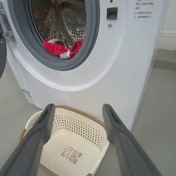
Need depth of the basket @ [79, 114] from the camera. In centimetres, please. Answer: 50.0
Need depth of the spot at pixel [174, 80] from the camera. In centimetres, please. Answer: 92.1
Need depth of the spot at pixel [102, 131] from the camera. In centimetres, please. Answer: 45.2
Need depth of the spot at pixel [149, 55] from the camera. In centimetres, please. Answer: 27.5
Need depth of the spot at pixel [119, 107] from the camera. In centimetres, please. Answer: 39.0
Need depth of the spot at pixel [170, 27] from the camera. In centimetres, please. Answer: 108.5
